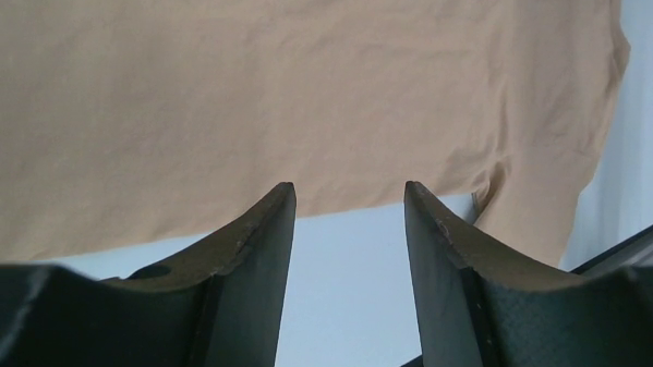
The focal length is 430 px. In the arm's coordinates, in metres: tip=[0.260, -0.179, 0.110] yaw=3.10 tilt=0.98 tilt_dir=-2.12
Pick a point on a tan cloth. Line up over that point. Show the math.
Tan cloth: at (216, 39)
Where the gripper would land: (239, 164)
Offset right in the image ≈ -0.011 m
Offset up in the image ≈ 0.066 m
Image right, in the arm's axes = (cos(yaw), sin(yaw)) = (cos(3.10), sin(3.10)) = (-0.999, 0.042)
Image up, in the arm's axes = (-sin(yaw), cos(yaw)) = (-0.042, -0.999)
Move = offset right × image right + offset up × image up = -0.011 × (-0.999, 0.042) + 0.066 × (-0.042, -0.999) = (0.008, -0.066) m
New position = tip + move = (0.260, -0.179) + (0.008, -0.066) = (0.268, -0.245) m
Distance to move = √(0.008² + (-0.066)²) = 0.066 m
Already lined up (within 0.02 m)? 0.066 ≥ 0.02, so no
